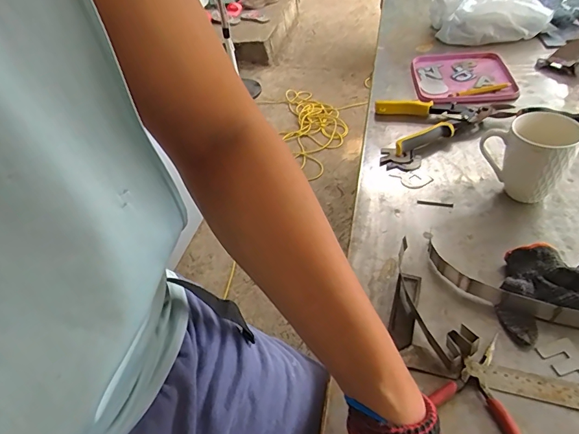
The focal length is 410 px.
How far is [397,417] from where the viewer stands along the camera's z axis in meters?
0.26

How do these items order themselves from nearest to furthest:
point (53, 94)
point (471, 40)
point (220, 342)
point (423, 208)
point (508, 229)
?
point (53, 94), point (220, 342), point (508, 229), point (423, 208), point (471, 40)

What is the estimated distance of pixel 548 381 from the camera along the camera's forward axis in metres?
0.39

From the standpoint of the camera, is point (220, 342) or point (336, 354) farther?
point (220, 342)

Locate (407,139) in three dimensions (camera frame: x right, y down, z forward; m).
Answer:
(0.206, -0.135, 0.708)

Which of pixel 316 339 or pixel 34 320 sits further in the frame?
pixel 316 339

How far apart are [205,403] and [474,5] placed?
1002 millimetres

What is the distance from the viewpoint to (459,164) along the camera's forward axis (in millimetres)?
645

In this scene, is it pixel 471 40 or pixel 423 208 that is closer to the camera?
pixel 423 208

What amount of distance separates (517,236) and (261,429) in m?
0.39

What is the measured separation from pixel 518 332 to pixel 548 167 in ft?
0.72

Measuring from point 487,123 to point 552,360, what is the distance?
0.45 meters

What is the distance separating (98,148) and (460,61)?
2.816ft

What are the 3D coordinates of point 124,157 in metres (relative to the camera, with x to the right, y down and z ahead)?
(-0.092, -0.034, 0.238)

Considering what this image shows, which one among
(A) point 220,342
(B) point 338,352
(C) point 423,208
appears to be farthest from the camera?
(C) point 423,208

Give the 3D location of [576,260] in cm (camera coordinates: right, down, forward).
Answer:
(36.0, 5.4, 49.9)

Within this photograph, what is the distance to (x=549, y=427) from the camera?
363 mm

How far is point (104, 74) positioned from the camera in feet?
0.71

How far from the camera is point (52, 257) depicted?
21.0cm

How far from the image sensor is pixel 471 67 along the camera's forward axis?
0.85m

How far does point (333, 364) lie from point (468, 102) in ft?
2.09

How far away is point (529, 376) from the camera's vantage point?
0.39 m

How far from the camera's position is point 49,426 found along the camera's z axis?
0.23 metres
